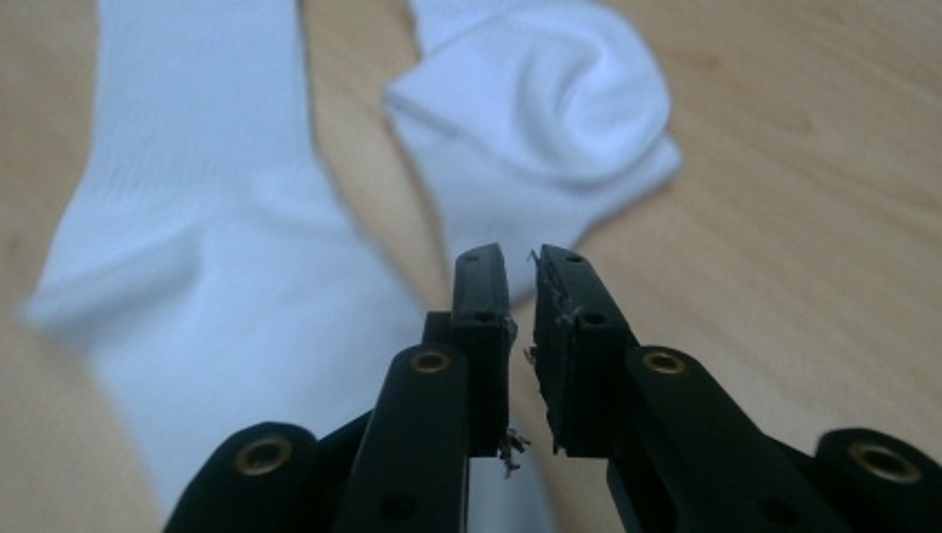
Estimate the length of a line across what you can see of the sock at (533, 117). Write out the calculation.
True span ≈ 8.8 cm
Edges: (419, 168), (657, 64)
Apparent span = √((657 - 419)² + (168 - 64)²) = 260 px
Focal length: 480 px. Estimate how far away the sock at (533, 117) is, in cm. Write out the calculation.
Distance = focal length · true span / apparent span = 480 · 8.8 / 260 = 16.2 cm
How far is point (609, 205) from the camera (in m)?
0.154
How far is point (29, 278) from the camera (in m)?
0.142
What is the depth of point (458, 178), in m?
0.153
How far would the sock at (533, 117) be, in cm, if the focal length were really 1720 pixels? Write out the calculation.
Distance = focal length · true span / apparent span = 1720 · 8.8 / 260 = 58.2 cm
